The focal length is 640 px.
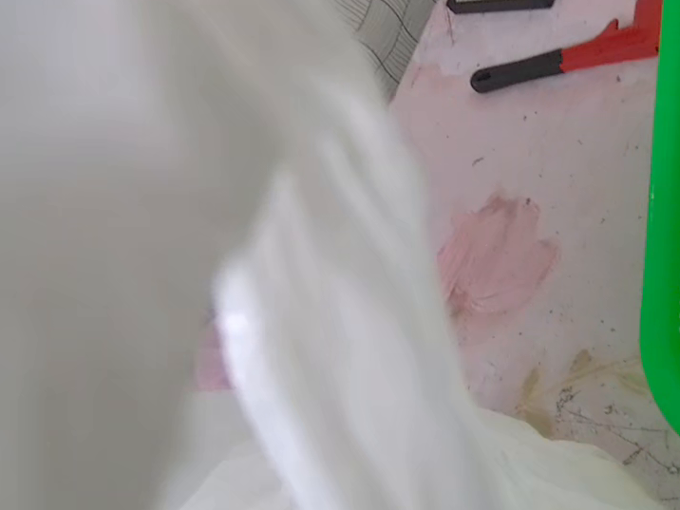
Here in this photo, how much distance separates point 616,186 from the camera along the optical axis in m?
0.484

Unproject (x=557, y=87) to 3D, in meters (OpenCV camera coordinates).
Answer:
(0.205, -0.147, 0.565)

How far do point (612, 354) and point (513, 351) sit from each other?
86 mm

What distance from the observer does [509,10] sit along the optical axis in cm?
64.1

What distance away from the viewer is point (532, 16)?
620 mm

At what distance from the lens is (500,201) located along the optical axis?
0.572m

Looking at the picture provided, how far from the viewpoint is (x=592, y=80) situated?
1.762 feet

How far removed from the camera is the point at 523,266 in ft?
1.735

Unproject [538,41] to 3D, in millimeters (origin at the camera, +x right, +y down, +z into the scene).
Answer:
(200, -200, 602)

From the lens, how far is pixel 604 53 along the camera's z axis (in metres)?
0.518

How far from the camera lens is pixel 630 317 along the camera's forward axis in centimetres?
44.3

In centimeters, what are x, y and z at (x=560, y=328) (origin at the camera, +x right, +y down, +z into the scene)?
(17.4, 5.2, 48.3)

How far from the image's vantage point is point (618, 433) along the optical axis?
0.424m
